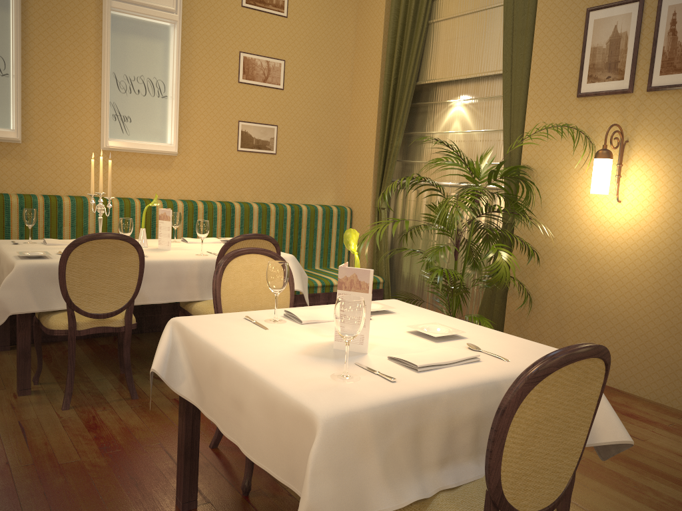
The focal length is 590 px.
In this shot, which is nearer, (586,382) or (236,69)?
(586,382)

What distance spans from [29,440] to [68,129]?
117 inches

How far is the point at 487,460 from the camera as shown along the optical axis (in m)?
1.38

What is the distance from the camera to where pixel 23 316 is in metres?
3.23

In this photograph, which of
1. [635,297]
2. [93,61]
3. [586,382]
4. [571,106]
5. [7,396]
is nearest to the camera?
[586,382]

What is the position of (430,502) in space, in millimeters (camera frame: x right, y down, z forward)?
(237, 653, 1563)

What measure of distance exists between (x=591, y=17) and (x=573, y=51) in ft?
0.80

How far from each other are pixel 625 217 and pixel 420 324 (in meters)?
2.45

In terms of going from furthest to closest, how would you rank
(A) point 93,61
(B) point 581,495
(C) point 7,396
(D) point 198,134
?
(D) point 198,134
(A) point 93,61
(C) point 7,396
(B) point 581,495

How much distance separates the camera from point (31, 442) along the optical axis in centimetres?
275

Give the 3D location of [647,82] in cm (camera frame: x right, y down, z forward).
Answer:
(200, -113, 386)

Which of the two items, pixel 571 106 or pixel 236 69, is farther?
pixel 236 69

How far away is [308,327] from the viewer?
86.2 inches

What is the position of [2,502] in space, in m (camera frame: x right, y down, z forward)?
(-1.29, 0.94, 2.26)

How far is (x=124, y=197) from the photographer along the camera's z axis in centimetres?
519

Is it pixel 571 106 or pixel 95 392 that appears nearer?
pixel 95 392

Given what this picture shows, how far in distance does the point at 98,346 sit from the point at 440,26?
4099 mm

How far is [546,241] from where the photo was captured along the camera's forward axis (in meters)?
4.51

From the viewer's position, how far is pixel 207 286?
3765 mm

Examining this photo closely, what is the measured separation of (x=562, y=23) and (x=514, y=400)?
3.87 m

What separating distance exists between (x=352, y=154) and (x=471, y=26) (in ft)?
6.11

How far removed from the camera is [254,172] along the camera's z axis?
594 centimetres

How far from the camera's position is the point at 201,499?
236 centimetres
